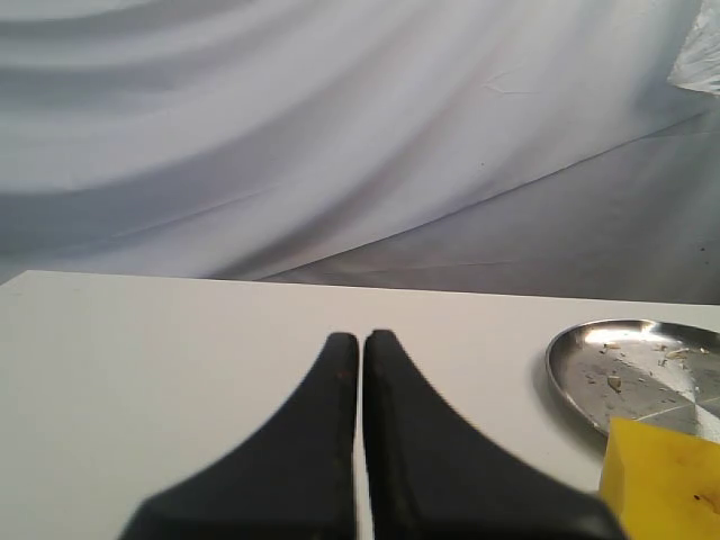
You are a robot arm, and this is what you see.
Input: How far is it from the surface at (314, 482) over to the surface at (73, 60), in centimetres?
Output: I'd say 124.4 centimetres.
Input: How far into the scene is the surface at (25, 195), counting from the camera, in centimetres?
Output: That's 117.2 centimetres.
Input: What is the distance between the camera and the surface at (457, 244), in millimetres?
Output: Depth: 1246 millimetres.
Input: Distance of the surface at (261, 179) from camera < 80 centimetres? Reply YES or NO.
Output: NO
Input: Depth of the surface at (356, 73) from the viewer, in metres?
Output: The depth is 1.127 metres.
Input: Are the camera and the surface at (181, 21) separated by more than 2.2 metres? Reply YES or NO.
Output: NO
